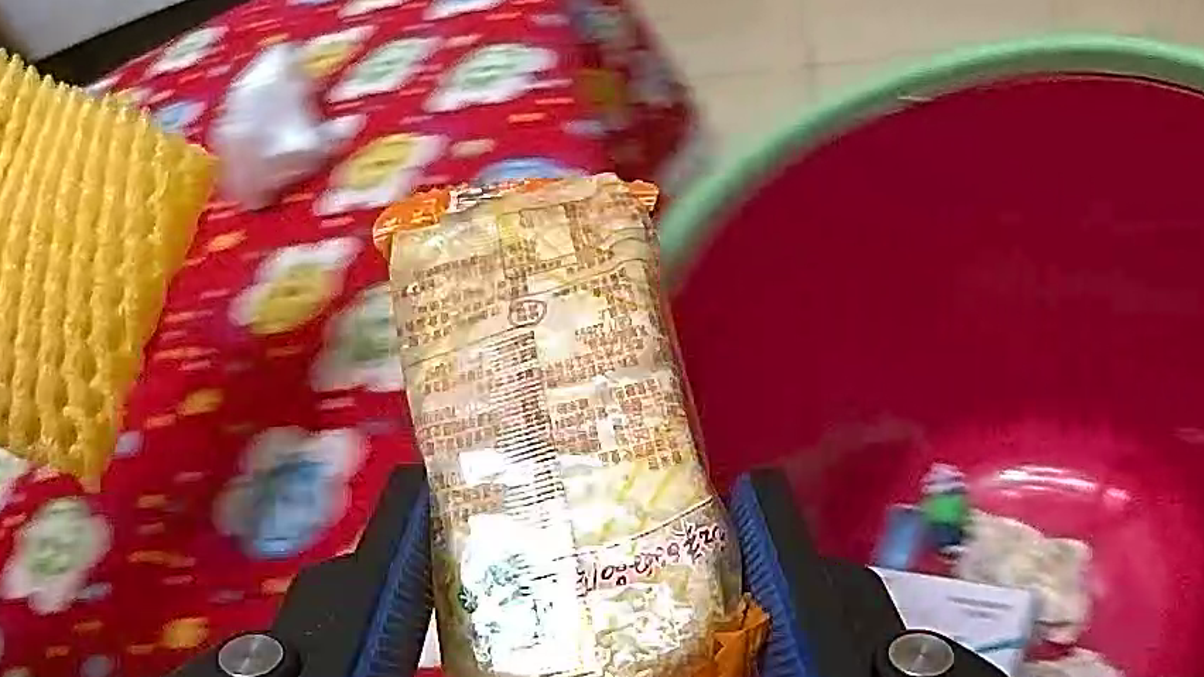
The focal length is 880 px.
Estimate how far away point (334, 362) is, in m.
0.227
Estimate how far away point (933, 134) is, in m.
0.304
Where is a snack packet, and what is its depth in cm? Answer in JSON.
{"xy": [595, 619], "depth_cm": 10.0}
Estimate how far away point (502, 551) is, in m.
0.107
